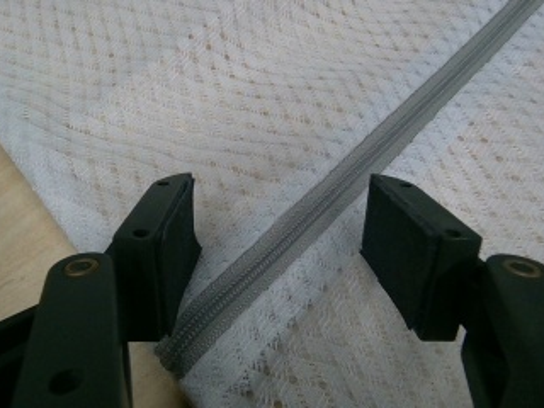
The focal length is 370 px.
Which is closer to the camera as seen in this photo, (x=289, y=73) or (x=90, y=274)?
(x=90, y=274)

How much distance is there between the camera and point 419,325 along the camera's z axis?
0.080 meters

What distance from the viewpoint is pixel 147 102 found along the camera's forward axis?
12.4 centimetres

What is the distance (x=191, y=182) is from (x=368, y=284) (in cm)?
5.3

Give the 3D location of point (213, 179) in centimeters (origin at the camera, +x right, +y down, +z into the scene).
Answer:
(-1.8, -0.7, 11.0)

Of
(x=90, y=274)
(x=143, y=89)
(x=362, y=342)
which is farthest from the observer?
(x=143, y=89)

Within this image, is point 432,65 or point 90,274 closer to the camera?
point 90,274

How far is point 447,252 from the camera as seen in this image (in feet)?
0.239

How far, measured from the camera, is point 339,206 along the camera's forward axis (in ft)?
0.351

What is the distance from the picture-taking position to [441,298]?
3.01 inches

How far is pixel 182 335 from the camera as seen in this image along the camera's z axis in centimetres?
8.8

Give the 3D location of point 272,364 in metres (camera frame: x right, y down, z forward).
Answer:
(0.000, 0.038, 0.088)

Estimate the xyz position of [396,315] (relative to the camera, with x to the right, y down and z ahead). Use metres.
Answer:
(0.031, 0.028, 0.094)

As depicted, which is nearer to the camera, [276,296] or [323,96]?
[276,296]

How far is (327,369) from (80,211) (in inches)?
3.00

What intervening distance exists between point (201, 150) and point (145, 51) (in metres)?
0.049

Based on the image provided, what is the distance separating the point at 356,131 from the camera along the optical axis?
12.3cm

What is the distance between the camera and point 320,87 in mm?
134

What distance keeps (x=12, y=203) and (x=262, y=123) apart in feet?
0.270

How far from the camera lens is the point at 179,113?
124 millimetres

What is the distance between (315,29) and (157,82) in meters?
0.066

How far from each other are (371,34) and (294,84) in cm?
4.3

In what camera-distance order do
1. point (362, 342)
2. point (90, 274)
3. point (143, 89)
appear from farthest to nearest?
point (143, 89) > point (362, 342) > point (90, 274)
